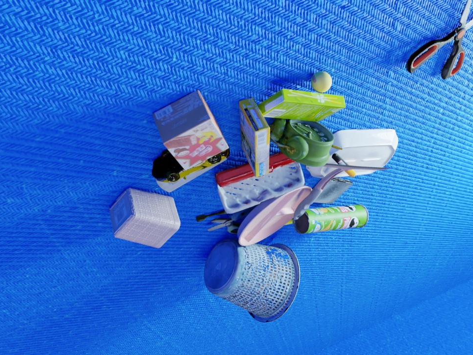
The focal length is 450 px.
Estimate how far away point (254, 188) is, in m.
0.947
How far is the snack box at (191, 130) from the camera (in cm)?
81.0
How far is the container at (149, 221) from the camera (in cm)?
94.5
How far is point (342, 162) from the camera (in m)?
1.087
